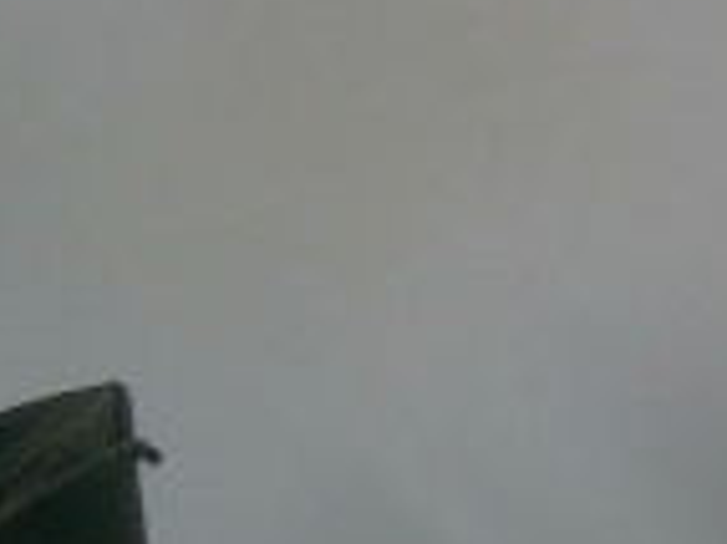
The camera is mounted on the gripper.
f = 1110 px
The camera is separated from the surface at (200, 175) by 9.1 inches.
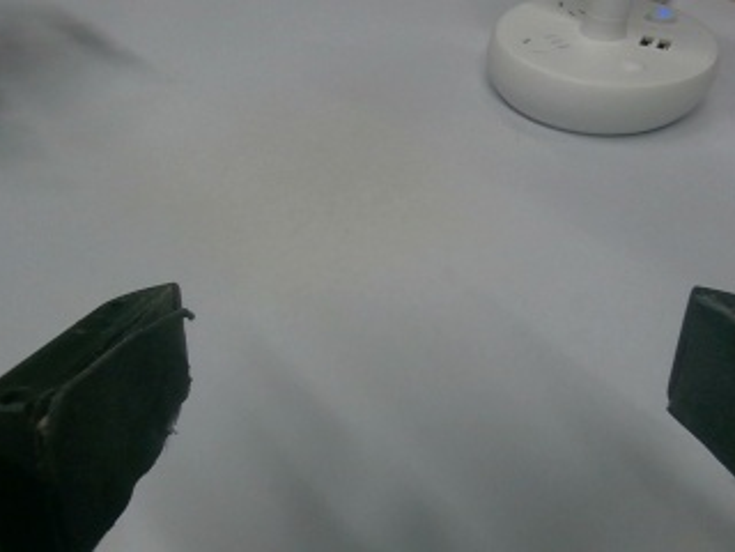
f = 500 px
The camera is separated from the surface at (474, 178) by 9.4 inches.
